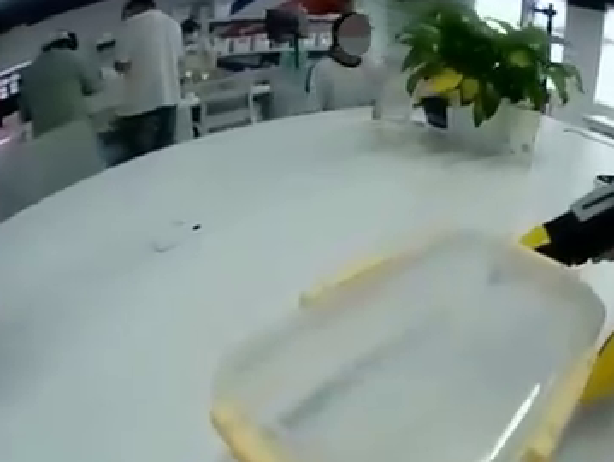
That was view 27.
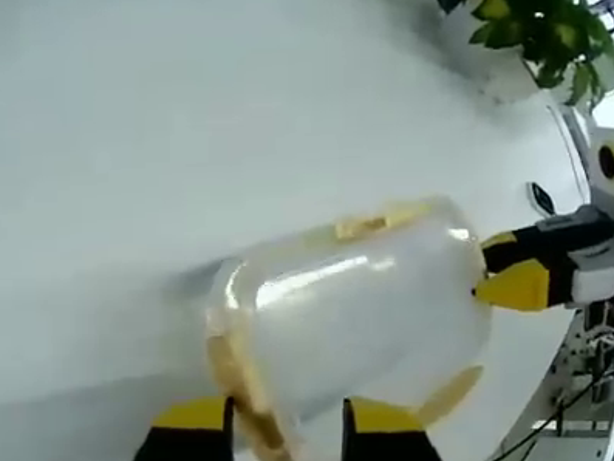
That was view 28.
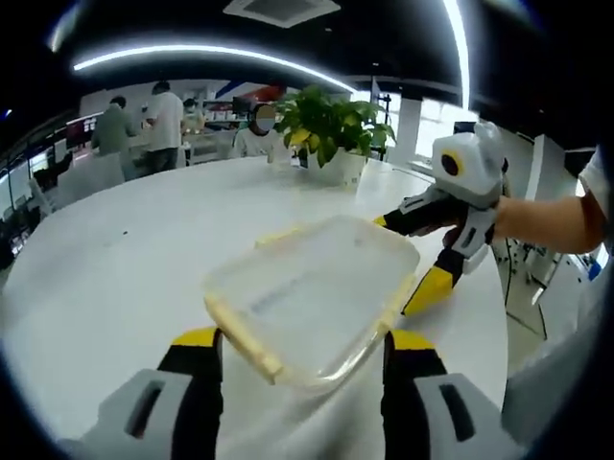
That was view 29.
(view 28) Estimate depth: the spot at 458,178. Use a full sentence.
The range from the camera to the spot at 458,178 is 34.5 cm.
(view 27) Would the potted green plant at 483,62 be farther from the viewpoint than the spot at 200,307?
Yes.
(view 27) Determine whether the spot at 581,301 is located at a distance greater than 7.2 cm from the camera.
Yes.
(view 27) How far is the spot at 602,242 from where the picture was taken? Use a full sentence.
The camera sees the spot at 602,242 at a depth of 16.5 cm.
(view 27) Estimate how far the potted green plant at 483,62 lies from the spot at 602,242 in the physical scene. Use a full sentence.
The estimated distance from the potted green plant at 483,62 to the spot at 602,242 is 52.4 cm.
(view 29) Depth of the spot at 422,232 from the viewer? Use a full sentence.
The distance between the lens and the spot at 422,232 is 22.1 cm.
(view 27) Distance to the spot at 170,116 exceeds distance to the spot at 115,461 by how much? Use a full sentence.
The spot at 170,116 sits deeper in the scene than the spot at 115,461, by 244.5 cm.
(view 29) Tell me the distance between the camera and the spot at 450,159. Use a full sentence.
From where the picture was taken, the spot at 450,159 is about 14.5 cm away.
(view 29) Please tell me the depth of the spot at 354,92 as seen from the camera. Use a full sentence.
The image puts the spot at 354,92 at a depth of 488.3 cm.
